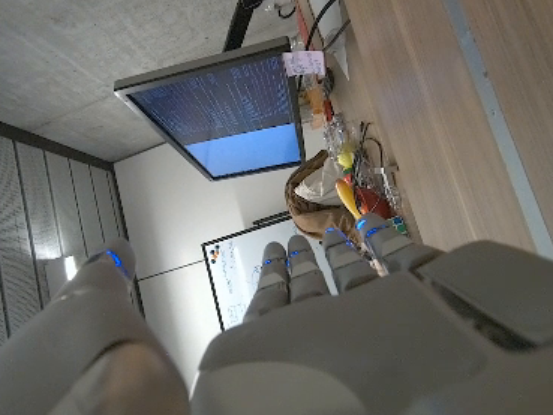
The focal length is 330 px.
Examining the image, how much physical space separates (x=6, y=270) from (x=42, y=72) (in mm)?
866

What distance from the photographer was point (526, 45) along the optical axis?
0.21 metres

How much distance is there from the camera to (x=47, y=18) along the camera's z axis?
1.17 metres

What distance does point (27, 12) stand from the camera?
112.4 centimetres

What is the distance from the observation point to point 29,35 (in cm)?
121.3

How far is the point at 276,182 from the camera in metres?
2.36

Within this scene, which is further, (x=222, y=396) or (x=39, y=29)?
(x=39, y=29)

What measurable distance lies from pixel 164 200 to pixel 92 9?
1.39 metres

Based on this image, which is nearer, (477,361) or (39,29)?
(477,361)

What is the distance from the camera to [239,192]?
7.837ft

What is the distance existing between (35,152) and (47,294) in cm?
76.2

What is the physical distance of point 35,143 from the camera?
181.7 centimetres

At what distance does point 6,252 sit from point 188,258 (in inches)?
43.81

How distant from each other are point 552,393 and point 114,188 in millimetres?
2745

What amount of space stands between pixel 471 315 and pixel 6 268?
6.336ft

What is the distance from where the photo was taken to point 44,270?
1664 millimetres

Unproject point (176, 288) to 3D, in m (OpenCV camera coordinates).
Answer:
(-0.743, 0.546, 2.354)

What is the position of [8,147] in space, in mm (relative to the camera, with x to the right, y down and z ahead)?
(-1424, -292, 1625)

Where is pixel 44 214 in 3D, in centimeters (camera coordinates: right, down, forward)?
(-132.2, 4.0, 175.5)

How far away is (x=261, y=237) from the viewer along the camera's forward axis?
82.99 inches
